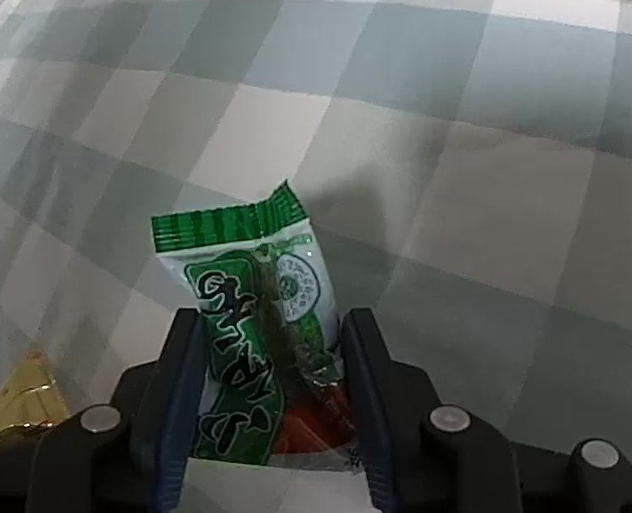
> I need to know which of the point at x=400, y=425 and the point at x=608, y=224 is farther from the camera.
point at x=608, y=224
> Does the point at x=73, y=209 lie beyond 10 cm of the camera?
yes
> Please tell me the depth of the point at x=333, y=406 as seen from the camera. Measure in cm. Just the number.
12.2
> What's the depth to the point at x=48, y=17, in cm? Just the number.
36.0
> Looking at this photo, is the point at x=319, y=15 or the point at x=103, y=490 farther from where the picture was taken?
point at x=319, y=15
